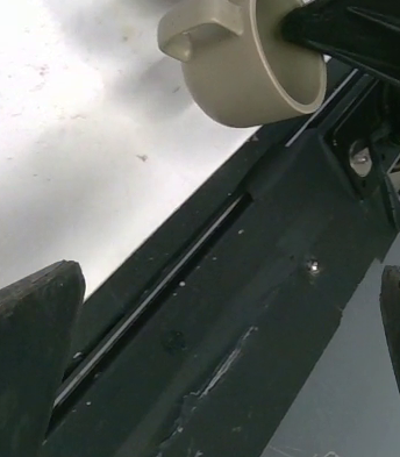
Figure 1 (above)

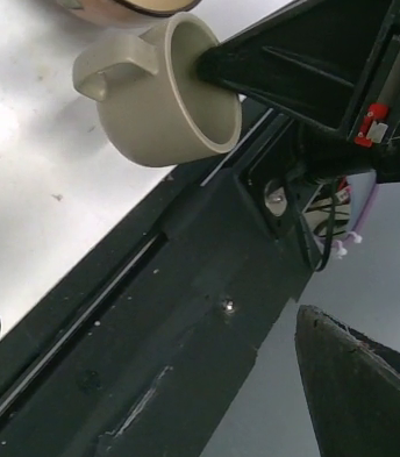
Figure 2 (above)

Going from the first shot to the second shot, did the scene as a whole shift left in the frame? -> Yes
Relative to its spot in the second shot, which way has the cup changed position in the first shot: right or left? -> Right
